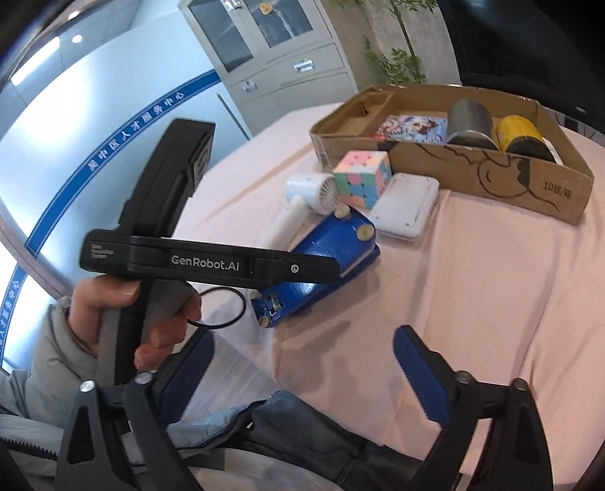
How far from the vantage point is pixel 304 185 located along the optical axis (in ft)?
0.926

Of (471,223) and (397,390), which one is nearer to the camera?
(397,390)

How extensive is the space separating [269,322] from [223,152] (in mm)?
1715

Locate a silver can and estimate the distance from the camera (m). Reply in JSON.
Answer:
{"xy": [471, 121], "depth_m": 0.222}

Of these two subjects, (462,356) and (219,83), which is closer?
(462,356)

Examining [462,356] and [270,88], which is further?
[270,88]

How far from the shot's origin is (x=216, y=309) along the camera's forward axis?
29.3cm

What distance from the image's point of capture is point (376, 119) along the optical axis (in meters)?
0.352

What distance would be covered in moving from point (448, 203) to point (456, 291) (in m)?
0.129

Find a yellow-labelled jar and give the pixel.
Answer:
(522, 134)

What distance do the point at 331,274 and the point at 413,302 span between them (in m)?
0.112

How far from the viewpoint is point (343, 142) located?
321 mm

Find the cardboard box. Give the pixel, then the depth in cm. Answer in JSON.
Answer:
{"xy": [488, 178], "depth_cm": 21.5}

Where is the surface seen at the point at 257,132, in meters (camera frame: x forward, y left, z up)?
(1.357, 0.295, 0.843)

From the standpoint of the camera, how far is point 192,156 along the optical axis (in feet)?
0.417

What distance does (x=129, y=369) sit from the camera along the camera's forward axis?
12.4 cm

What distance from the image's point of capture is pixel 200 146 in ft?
0.424

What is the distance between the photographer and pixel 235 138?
5.000ft

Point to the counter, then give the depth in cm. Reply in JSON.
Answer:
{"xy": [473, 272], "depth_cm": 19.3}

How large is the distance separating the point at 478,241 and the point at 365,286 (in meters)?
0.144

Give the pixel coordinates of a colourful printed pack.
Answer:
[412, 127]

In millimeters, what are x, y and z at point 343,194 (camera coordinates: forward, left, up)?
(306, -56, 89)
